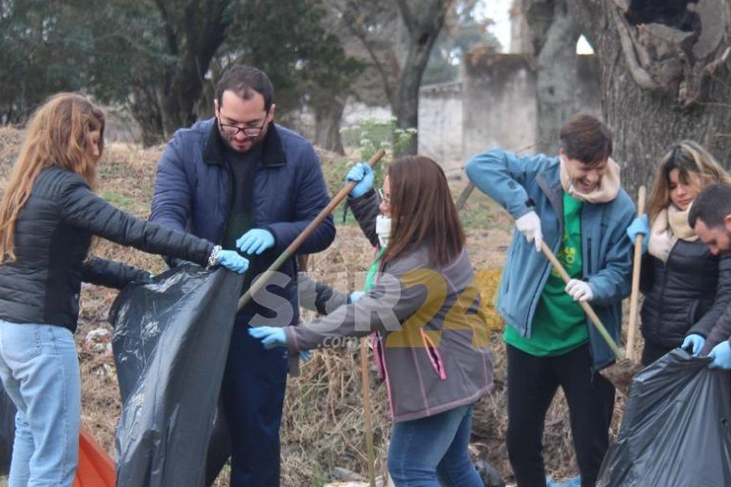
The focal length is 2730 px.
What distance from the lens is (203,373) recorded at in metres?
8.98

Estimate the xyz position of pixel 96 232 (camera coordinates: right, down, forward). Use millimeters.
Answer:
(-845, -34, 8577)

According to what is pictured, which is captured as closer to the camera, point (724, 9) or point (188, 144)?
point (188, 144)

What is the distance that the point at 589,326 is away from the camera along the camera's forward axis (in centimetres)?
1041

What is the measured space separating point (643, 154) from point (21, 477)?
24.4 feet

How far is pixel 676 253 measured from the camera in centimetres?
1019

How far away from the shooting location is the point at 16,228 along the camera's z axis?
8617mm

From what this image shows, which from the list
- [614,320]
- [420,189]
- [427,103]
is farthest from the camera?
[427,103]

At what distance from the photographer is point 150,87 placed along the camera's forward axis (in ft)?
133

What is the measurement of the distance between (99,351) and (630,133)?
3.39 m

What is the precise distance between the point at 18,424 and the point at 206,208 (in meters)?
0.99

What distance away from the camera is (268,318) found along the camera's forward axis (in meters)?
9.48

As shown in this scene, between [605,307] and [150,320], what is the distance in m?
2.14

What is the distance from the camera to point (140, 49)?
38431 mm

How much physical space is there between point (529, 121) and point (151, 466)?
152 ft

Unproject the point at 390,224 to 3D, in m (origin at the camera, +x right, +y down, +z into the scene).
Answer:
(0.08, -0.06, 8.95)

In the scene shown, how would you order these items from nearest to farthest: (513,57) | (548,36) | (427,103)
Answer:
(548,36) → (513,57) → (427,103)

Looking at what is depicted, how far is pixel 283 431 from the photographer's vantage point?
14.5 metres

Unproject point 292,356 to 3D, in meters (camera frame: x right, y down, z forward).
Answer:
(-0.25, 0.38, 9.22)

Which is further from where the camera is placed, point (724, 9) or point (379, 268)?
point (724, 9)

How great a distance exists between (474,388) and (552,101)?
25663mm

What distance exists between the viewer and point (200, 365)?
354 inches
